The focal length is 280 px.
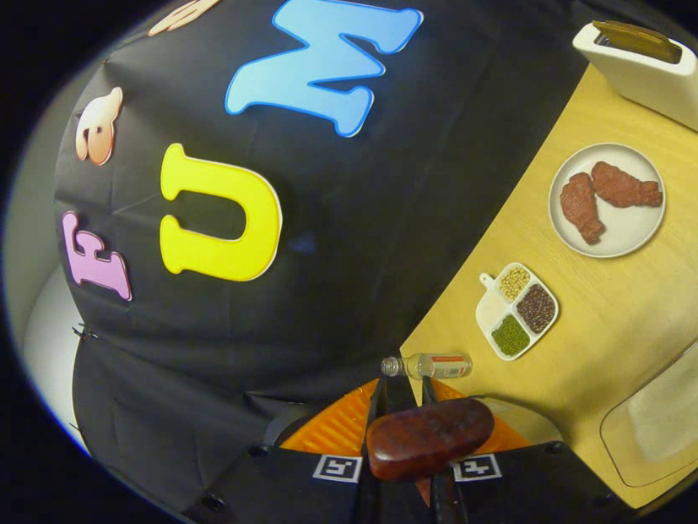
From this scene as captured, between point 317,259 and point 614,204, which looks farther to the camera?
point 317,259

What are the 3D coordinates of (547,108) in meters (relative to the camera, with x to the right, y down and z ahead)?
(0.411, -0.403, 0.386)

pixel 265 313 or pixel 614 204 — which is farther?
pixel 265 313

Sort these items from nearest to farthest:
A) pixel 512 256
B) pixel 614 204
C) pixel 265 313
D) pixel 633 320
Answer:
pixel 633 320 → pixel 614 204 → pixel 512 256 → pixel 265 313

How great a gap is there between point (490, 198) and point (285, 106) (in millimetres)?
483

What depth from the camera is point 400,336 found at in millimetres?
766

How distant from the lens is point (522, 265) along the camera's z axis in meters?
0.397

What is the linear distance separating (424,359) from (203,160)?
626 mm

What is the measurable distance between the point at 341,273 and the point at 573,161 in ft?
1.812

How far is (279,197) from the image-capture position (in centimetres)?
53.1

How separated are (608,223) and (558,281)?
0.446 ft

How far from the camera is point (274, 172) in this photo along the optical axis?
50.1 cm

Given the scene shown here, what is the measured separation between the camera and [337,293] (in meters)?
0.667

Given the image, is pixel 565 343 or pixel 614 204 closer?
pixel 614 204

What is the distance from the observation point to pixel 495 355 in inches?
16.93

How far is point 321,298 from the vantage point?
26.54 inches

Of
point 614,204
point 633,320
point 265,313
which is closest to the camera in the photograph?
point 633,320

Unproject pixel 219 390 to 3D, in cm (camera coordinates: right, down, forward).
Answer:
(-50.4, 51.2, 80.3)

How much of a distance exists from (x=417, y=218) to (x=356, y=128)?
0.252 m

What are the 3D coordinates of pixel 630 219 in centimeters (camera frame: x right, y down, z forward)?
(37.1, -7.3, 21.0)

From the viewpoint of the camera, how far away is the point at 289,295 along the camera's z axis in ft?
2.183

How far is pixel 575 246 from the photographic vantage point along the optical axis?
294mm

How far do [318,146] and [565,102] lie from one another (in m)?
0.570
